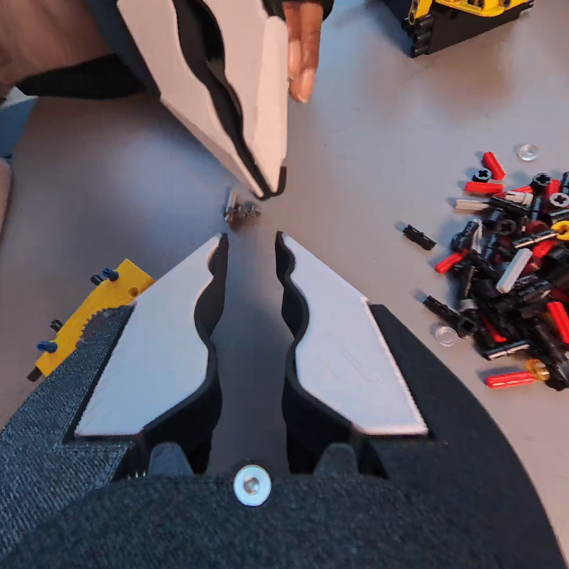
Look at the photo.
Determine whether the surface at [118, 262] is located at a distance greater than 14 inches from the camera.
No
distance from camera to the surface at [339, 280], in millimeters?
107 millimeters.
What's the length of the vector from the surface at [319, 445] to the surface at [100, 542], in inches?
I get 1.8 inches.
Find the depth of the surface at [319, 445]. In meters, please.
0.075 meters or so.
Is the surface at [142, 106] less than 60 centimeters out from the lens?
Yes
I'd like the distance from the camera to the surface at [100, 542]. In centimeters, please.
That's 4.5 centimeters.
